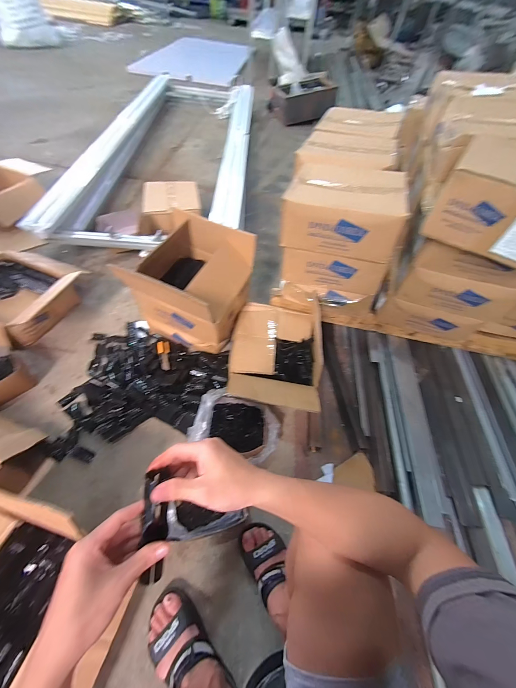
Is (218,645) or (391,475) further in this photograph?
(391,475)

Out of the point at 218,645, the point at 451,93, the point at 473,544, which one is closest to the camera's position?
the point at 218,645

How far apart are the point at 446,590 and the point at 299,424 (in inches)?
24.77

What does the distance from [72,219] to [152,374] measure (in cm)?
86.0

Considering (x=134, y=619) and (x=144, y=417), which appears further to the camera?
(x=144, y=417)

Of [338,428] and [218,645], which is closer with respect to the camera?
[218,645]

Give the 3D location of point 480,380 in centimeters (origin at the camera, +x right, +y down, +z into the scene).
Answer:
(80.3, 13.2, 96.6)

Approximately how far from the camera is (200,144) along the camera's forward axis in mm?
2124

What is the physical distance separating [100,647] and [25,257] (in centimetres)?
123.2

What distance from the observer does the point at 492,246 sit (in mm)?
594

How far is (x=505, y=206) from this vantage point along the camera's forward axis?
1.742 ft

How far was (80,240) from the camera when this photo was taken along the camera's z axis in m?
1.215

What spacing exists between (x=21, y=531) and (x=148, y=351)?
0.558 metres

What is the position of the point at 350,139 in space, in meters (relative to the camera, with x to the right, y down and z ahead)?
(0.350, -0.769, 1.005)

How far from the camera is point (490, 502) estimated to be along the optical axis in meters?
0.787

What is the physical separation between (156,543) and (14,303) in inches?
45.12

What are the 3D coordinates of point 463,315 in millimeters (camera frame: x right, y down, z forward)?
(663, -92, 863)

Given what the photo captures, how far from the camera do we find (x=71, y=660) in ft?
0.800

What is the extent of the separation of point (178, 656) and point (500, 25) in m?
3.037

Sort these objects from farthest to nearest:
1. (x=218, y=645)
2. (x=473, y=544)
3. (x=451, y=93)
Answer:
(x=451, y=93), (x=473, y=544), (x=218, y=645)

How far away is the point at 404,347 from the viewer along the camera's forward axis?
1040 millimetres

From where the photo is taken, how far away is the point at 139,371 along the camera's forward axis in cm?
90.1

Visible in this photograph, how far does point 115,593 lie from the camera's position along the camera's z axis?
281 mm
